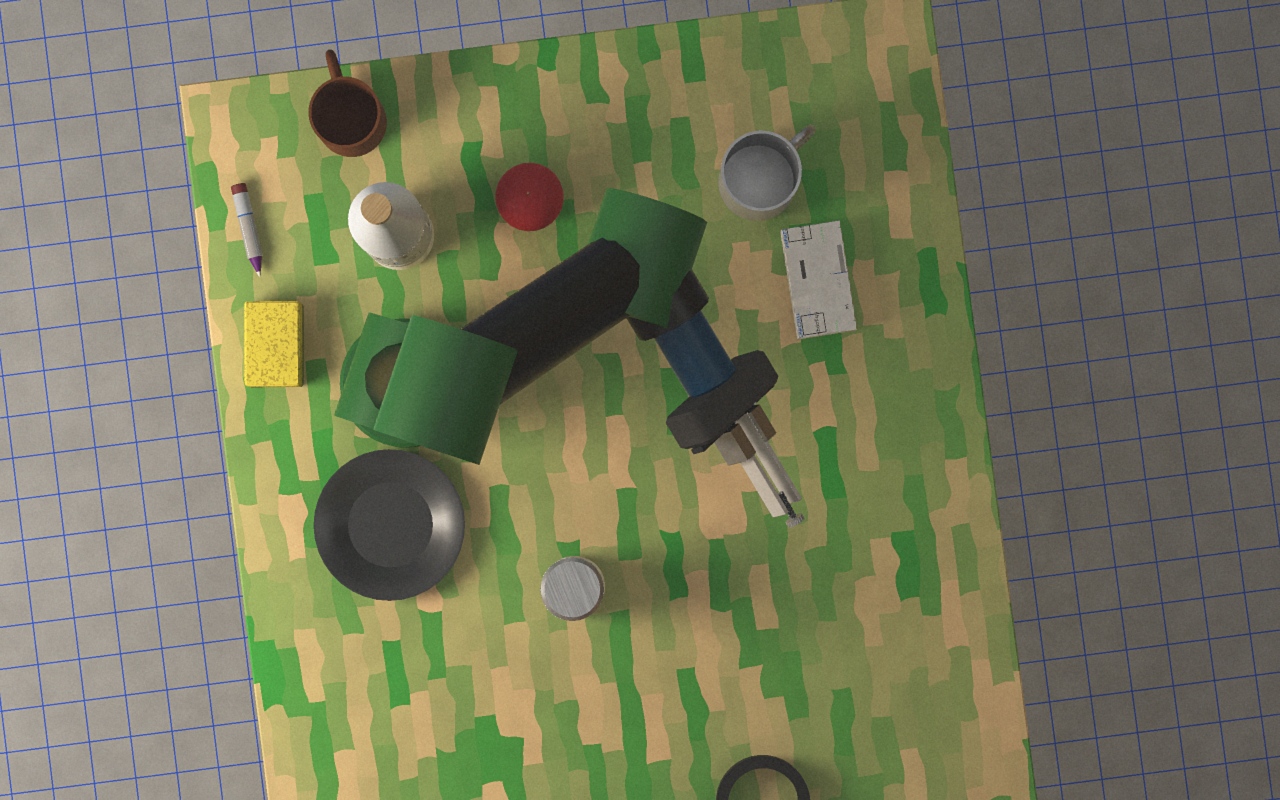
Please estimate how far the mug at (762,173) lies from the sponge at (273,344). [m]
Answer: Straight line: 0.56 metres.
Find the real distance, not the image one, between the can at (573,588) and the marker at (247,225). [m]
Answer: roughly 0.54 metres
Tell me how far into the scene the spot at pixel (394,598) sits, measured from the camera. [m]
Answer: Around 3.32 metres.
Is the can at (573,588) at less than 7.6 metres from the camera?
Answer: Yes
What depth does the camera see the marker at (247,225) at? [m]
Answer: 3.34 metres from the camera.
I need to know which of the spot at pixel (205,374) and the mug at (762,173) is farther from the camera.
Answer: I'd go with the spot at pixel (205,374).
What's the range from the camera to the sponge at (273,344)? [m]
Answer: Roughly 3.31 metres.
